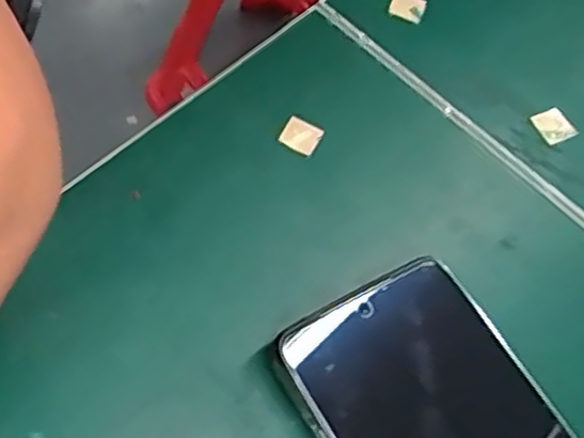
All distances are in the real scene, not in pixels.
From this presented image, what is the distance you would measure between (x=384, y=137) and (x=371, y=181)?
0.03 meters

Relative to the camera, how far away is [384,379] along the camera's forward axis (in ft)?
0.83

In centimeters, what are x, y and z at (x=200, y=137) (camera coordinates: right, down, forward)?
(-4.0, -3.5, 29.6)

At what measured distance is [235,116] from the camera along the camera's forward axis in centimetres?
30.5

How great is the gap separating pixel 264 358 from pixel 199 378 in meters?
0.03

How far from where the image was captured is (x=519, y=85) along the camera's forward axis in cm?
34.4

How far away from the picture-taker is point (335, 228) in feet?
0.94

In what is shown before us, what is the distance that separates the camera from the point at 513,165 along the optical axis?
13.09 inches

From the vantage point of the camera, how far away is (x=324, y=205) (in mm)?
293

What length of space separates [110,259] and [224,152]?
7.2 cm

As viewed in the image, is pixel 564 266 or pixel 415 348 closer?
pixel 415 348

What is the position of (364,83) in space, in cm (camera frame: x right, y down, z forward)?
(2.9, -6.1, 33.6)

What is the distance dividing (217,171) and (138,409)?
4.17 inches

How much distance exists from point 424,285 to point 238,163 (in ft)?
0.28

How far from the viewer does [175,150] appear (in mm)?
289

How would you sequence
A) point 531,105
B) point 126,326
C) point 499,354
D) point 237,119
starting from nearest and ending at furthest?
point 126,326, point 499,354, point 237,119, point 531,105

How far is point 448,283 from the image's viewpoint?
28.0cm

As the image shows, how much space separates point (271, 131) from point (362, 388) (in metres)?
0.12

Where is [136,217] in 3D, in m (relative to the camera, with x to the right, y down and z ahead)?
(-0.061, -0.001, 0.265)

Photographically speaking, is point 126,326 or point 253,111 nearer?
point 126,326

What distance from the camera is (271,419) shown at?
25.1 centimetres

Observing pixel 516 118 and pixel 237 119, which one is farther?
pixel 516 118

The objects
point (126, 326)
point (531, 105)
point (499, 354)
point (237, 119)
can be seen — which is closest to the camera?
point (126, 326)
